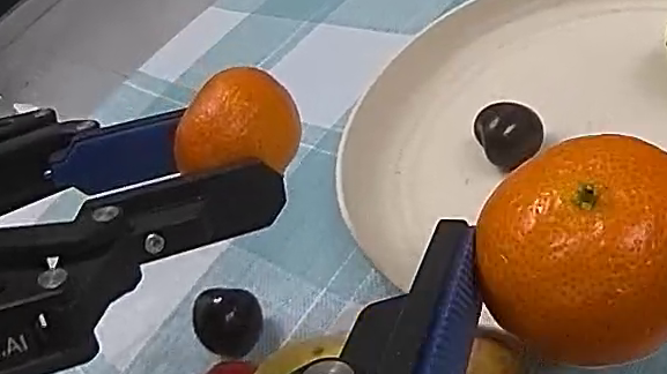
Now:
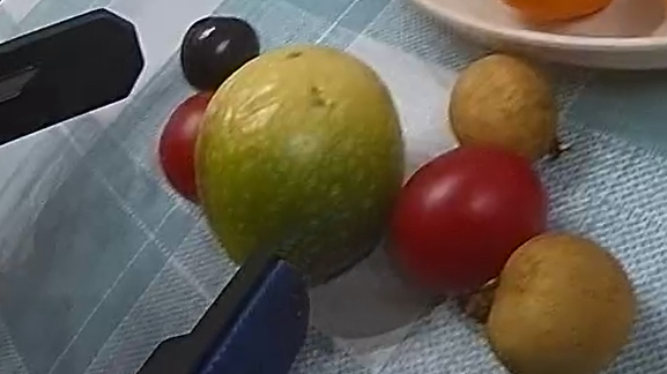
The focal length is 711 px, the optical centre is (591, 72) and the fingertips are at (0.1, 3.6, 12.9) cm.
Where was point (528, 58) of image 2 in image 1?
[501, 342]
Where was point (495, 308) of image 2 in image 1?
out of view
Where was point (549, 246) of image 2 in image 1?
out of view
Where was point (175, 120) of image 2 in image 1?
out of view
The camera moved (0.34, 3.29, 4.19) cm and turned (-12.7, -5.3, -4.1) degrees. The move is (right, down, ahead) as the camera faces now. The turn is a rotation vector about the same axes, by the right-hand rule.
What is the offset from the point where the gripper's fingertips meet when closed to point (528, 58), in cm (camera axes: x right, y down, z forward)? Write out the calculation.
Match in image 1: (501, 342)
Lens distortion: too large to triangulate
Depth: about 17.0 cm
Right of the camera = (x - centre x) * depth / focal length = (528 - 591) * 17.0 / 711 = -1.5 cm
Down from the camera = (y - centre y) * depth / focal length = (58 - 72) * 17.0 / 711 = -0.3 cm
From the fingertips = (right, down, depth) - fingertips = (-1.5, -0.3, 17.0) - (0.1, 3.6, 12.9) = (-1.6, -3.9, 4.1) cm
Would the fingertips close on that exact spot? no
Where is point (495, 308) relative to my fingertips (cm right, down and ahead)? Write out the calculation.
Match in image 1: out of view, so can't triangulate
Depth: about 11.6 cm
Right of the camera: about -1.6 cm
Down from the camera: about 4.0 cm
From the fingertips = (right, down, depth) - fingertips = (-1.6, 4.0, 11.6) - (0.1, 3.6, 12.9) = (-1.7, 0.4, -1.3) cm
Would the fingertips close on that exact spot? yes
